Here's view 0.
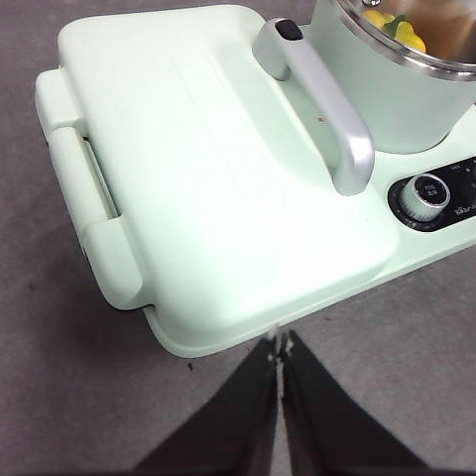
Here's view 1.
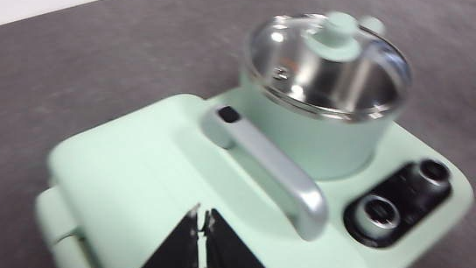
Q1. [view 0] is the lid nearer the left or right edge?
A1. right

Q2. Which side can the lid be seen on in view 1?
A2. right

